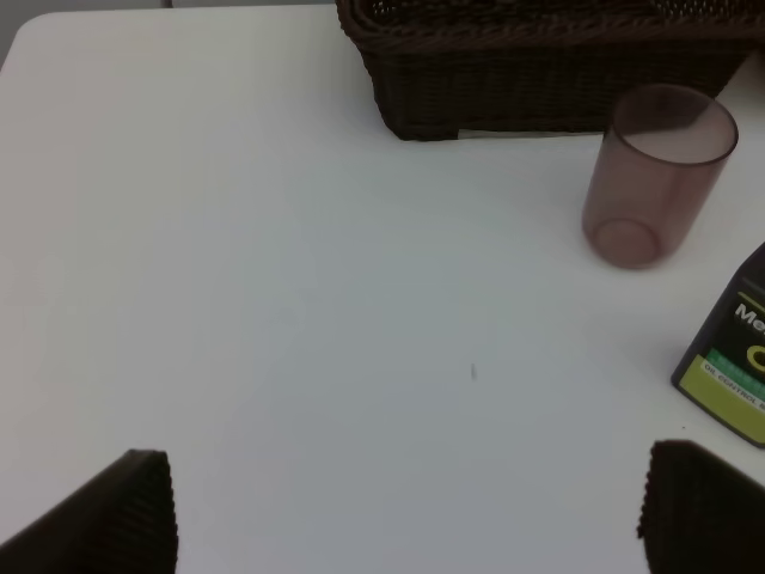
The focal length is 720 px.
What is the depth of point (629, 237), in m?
0.46
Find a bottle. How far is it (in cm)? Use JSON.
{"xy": [721, 370], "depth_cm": 38.1}
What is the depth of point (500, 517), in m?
0.37
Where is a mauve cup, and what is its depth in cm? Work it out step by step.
Location: (671, 138)
Edges: (602, 257), (695, 91)
Size in pixels = sqrt((695 - 602)**2 + (257 - 91)**2) = 190 px
Physical size ~ 11.5 cm
Depth = focal length * physical size / size in pixels = 720 * 11.5 / 190 = 43.6 cm
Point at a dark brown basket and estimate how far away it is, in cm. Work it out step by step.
Location: (452, 65)
Edges: (367, 69), (735, 69)
Size in pixels = 735 - 367 = 368 px
Physical size ~ 25.1 cm
Depth = focal length * physical size / size in pixels = 720 * 25.1 / 368 = 49.1 cm
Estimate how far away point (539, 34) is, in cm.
46.5
